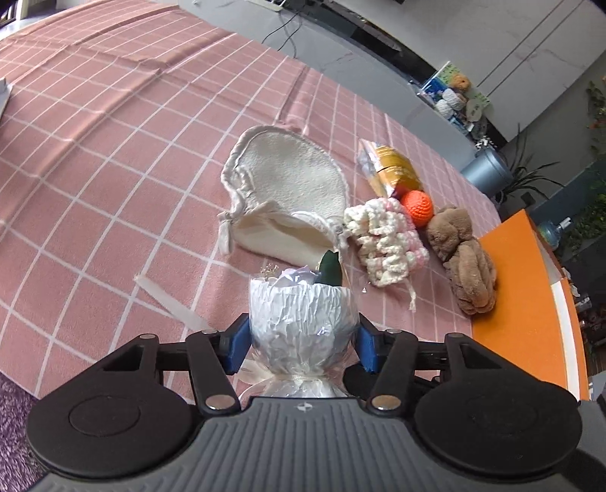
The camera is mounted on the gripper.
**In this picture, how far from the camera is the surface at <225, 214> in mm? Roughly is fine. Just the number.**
186

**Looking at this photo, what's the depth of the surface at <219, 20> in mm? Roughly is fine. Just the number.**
1063

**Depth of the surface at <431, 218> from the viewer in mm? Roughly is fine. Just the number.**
302

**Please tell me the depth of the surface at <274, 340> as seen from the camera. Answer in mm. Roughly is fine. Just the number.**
114

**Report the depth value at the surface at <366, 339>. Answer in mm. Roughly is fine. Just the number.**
113

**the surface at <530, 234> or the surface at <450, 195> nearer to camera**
surface at <530, 234>

